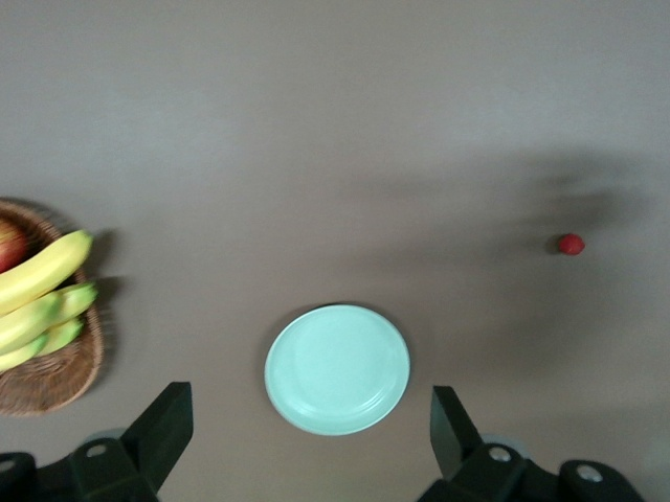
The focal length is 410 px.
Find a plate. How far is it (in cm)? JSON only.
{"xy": [338, 361], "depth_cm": 57.8}
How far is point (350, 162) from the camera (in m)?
0.520
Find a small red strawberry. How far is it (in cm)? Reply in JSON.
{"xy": [571, 245], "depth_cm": 56.0}
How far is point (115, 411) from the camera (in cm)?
56.7
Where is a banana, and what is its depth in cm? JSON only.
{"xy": [24, 282], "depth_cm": 43.3}
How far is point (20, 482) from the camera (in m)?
0.093
